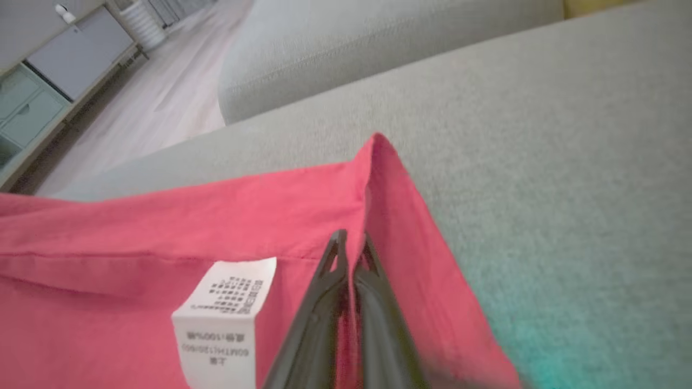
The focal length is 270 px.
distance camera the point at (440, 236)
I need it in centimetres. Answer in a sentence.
From where the picture was taken, the point at (440, 236) is about 11.0 cm away.
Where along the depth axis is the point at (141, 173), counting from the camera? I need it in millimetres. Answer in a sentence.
The distance from the camera to the point at (141, 173) is 266 mm.
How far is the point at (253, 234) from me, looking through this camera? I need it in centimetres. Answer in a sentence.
The point at (253, 234) sits 12.9 cm from the camera.
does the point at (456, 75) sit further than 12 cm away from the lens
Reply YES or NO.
YES.
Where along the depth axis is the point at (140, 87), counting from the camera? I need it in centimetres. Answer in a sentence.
From the viewpoint of this photo, the point at (140, 87) is 192.8 cm away.
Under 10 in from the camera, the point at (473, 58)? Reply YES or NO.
YES.
